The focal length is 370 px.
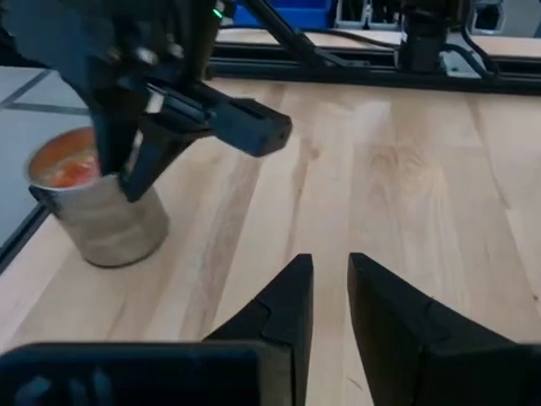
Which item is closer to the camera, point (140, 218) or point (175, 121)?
point (175, 121)

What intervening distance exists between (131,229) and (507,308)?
0.959 ft

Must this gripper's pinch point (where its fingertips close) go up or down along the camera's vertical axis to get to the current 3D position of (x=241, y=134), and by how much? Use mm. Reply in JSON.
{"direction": "up", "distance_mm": 56}

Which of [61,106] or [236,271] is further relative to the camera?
[61,106]

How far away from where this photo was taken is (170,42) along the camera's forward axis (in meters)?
0.198

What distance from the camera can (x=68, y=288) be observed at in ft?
0.970

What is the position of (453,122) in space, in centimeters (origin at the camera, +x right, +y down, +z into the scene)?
(21.7, -9.6, 41.5)

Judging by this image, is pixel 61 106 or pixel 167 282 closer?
pixel 167 282

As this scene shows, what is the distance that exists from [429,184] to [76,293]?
1.071ft

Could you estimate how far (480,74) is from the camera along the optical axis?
17.42 inches

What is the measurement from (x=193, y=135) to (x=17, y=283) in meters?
0.207

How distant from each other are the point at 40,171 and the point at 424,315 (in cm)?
28.0

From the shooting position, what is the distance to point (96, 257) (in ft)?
0.975

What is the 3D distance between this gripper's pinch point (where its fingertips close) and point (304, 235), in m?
0.207

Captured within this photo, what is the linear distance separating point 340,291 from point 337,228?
0.063m

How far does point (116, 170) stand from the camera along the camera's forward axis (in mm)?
255

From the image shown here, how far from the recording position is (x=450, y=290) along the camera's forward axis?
26.8cm

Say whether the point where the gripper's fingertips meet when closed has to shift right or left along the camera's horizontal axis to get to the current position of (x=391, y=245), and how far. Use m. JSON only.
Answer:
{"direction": "right", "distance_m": 0.085}

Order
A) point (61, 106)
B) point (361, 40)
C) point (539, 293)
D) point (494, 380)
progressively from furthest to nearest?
point (61, 106) > point (361, 40) > point (539, 293) > point (494, 380)

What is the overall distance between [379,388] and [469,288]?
0.232 metres

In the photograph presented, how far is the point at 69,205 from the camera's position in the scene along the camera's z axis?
0.849ft

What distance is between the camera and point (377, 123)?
0.422 meters

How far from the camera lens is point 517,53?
1.638ft

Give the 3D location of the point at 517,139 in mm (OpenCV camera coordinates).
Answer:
(277, -71, 386)

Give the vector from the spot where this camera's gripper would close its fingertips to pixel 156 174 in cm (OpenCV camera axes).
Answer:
(-9.3, -3.8, 13.7)

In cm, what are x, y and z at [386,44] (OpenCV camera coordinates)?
(17.6, -24.1, 53.9)

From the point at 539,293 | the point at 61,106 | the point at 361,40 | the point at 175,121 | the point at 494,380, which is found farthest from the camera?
the point at 61,106
